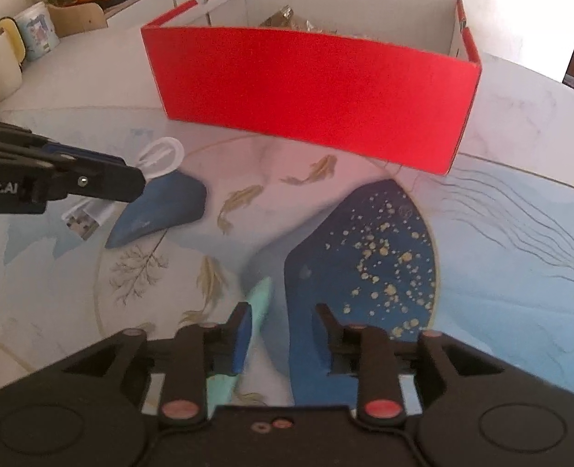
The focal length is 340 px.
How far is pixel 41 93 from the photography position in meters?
0.42

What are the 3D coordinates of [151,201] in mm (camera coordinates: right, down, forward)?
(-110, -26, 263)

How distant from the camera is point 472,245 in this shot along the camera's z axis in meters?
0.22

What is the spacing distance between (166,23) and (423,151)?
257 mm

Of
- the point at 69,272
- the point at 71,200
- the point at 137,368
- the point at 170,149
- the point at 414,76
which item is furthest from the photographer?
the point at 71,200

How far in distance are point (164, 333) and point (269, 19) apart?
0.34 meters

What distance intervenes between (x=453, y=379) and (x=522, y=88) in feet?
1.55

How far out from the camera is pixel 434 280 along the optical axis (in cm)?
20.9

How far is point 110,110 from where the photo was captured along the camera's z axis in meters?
0.35

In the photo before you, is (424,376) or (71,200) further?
(71,200)

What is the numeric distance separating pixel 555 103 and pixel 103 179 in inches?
20.56

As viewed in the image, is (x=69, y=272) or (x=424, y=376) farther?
(x=69, y=272)

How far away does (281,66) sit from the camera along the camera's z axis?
0.765ft

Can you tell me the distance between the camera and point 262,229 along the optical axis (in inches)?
9.47

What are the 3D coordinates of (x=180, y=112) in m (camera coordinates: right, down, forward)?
(-0.106, -0.120, 0.314)

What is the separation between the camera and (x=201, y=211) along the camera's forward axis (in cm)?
25.3

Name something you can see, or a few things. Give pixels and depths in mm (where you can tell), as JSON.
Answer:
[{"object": "cable", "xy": [162, 156]}, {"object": "mint-green stick", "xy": [261, 298], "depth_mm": 207}, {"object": "box", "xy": [314, 100], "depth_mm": 250}]

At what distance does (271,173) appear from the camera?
273 millimetres
